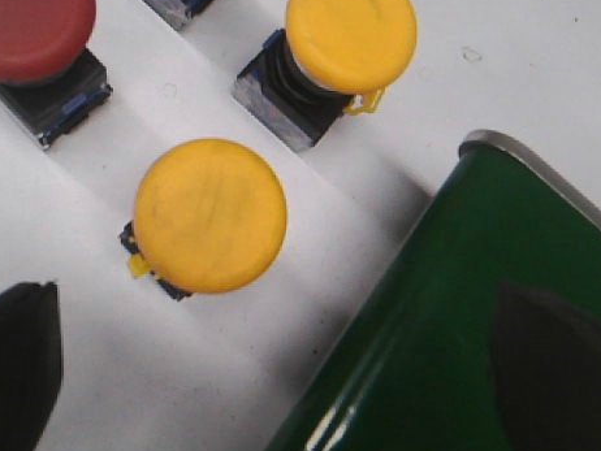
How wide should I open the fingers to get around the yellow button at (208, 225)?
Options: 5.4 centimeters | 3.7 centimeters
3.7 centimeters
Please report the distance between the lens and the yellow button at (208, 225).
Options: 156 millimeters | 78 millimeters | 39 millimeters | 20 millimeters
156 millimeters
